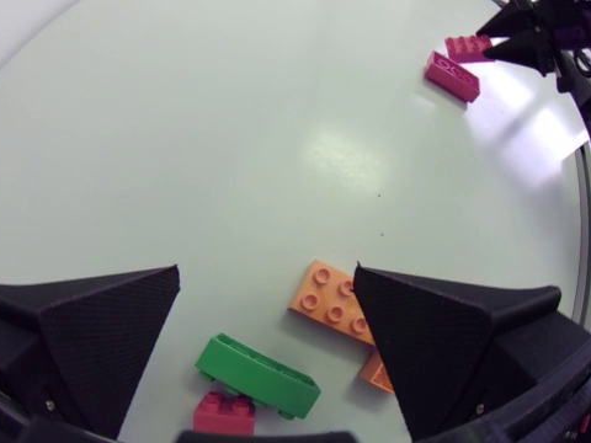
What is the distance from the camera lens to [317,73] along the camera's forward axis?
0.228 metres

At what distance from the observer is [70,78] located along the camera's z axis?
0.664 ft

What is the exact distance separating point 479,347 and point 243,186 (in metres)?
0.167

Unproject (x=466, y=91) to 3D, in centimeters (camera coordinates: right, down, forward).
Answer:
(18.5, -13.0, 23.2)

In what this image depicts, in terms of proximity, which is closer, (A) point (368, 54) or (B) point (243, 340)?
(B) point (243, 340)

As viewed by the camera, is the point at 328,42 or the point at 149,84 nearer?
the point at 149,84

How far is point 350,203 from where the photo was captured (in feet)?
0.627

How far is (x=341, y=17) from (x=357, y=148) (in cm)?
19.5

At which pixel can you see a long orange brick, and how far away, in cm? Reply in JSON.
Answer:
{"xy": [329, 299], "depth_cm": 15.2}

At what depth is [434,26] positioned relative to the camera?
0.297 metres

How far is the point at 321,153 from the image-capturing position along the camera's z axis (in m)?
0.201

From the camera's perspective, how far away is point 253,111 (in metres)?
0.206

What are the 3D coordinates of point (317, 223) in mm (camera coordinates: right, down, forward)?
(14, 1, 184)

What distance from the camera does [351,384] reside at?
0.155 m

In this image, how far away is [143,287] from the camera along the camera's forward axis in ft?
0.250

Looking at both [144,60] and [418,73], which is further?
[418,73]

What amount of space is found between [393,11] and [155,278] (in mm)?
417

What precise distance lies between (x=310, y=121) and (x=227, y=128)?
6.5 cm
